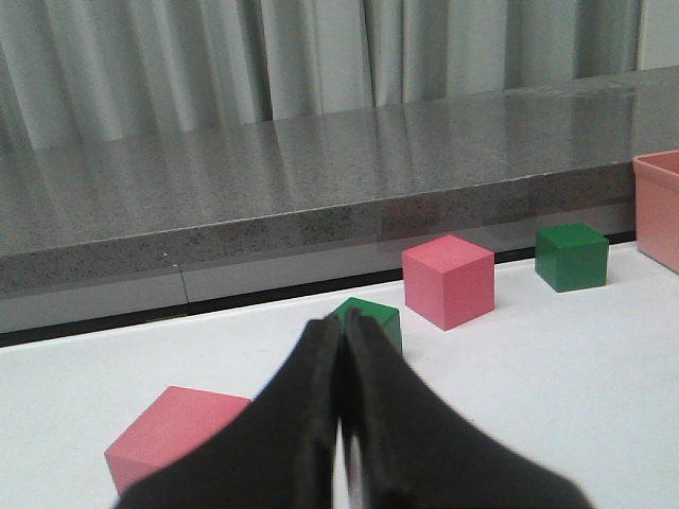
If the pink cube near (449, 270) were nudged toward the picture's centre line, which way would it travel, right or left? Return JSON. Answer: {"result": "left"}
Which side of the image centre is crowded by the pink cube near (449, 270), left or right? Return JSON. Answer: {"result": "right"}
To keep a napkin apart from the pink bin near (656, 170), which side of the photo, right or left, should it be placed on? Return JSON. Answer: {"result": "left"}
